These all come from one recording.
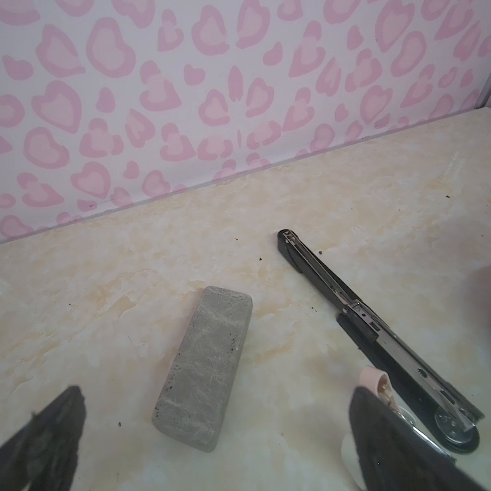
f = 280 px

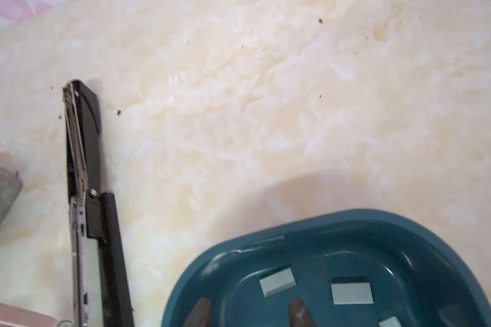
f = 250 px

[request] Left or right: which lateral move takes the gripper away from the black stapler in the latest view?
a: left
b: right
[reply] b: right
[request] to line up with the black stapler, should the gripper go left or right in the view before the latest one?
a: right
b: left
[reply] a: right
